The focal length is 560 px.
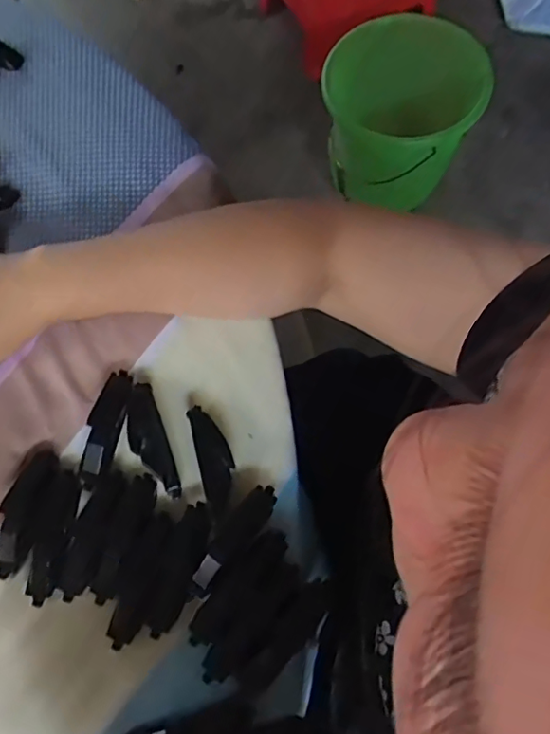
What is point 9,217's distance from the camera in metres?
0.446

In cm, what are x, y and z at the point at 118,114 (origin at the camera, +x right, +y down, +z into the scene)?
(-13.3, -21.3, 47.4)

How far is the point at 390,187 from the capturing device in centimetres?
126.1

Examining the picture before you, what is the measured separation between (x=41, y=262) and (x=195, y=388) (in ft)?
0.423

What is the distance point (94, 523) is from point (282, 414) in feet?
0.465

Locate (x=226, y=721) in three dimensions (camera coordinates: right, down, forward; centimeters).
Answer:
(-2.8, 20.0, 30.6)

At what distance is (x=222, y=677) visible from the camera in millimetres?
314

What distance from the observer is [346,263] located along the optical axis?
0.367 meters

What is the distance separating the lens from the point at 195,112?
1.657 meters

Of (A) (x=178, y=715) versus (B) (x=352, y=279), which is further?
(B) (x=352, y=279)

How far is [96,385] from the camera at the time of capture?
0.387 metres

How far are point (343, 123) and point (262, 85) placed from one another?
1.067 feet

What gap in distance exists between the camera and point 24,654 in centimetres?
32.2

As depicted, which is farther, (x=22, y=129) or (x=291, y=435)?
(x=22, y=129)

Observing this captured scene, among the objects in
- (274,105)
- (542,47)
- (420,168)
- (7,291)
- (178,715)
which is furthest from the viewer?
(542,47)

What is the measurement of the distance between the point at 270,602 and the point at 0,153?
42.2 centimetres

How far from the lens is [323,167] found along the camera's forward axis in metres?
1.464

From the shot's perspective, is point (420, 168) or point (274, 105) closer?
point (420, 168)

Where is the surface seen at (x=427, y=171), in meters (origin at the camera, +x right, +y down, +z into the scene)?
(0.327, -0.421, 1.225)

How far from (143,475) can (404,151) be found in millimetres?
995

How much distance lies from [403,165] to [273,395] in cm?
96.9

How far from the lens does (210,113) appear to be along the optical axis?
1526 mm

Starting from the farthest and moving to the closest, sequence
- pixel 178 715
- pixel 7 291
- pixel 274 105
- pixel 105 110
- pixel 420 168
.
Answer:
1. pixel 274 105
2. pixel 420 168
3. pixel 105 110
4. pixel 7 291
5. pixel 178 715
